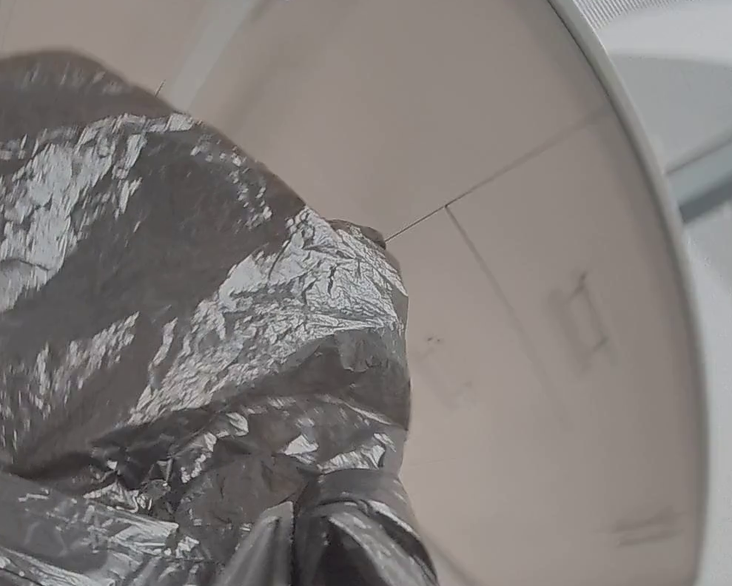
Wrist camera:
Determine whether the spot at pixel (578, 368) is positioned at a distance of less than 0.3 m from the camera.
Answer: no
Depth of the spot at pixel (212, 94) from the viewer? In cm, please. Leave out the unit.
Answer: 45.1
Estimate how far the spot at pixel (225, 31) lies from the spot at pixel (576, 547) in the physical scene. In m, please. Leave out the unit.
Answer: 1.158
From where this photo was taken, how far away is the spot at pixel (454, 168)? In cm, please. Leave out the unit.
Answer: 44.1
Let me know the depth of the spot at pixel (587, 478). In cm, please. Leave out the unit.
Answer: 64.7
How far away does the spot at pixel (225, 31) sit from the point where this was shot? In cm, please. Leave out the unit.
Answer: 26.9
